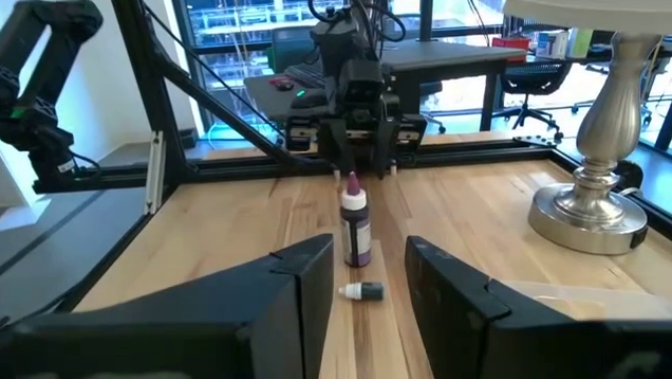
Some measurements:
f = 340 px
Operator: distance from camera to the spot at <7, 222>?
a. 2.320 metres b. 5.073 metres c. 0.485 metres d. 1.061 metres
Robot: a
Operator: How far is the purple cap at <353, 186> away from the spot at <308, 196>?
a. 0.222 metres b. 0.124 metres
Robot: a
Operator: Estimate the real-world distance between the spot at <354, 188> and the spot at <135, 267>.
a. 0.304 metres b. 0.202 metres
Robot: a
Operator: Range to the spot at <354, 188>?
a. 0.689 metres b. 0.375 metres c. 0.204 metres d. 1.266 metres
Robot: b
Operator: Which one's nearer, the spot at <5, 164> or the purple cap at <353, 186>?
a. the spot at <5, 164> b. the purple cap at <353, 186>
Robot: b
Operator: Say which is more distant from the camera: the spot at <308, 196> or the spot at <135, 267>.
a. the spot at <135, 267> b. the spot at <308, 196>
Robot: b
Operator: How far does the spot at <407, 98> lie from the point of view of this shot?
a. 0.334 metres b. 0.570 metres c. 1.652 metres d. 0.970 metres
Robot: d
